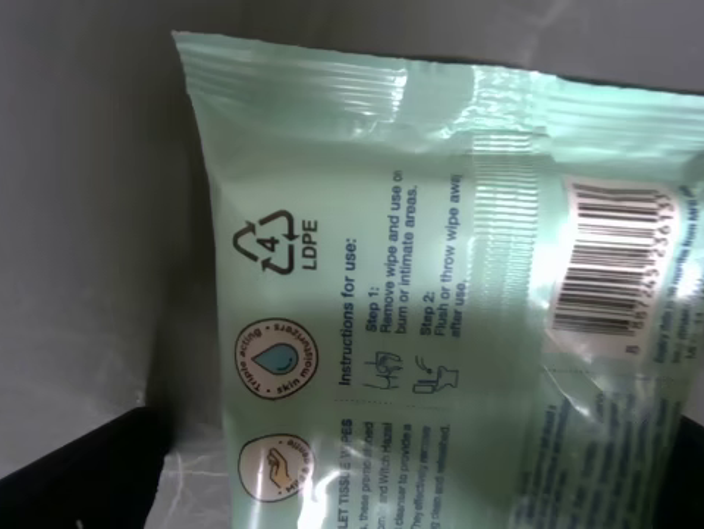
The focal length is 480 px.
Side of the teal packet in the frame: right.
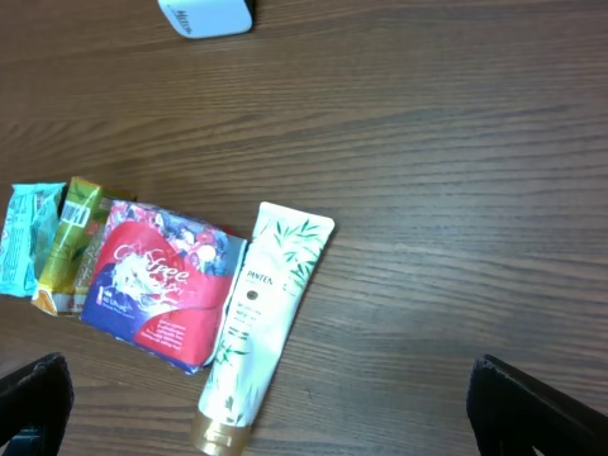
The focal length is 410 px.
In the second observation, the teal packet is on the left.
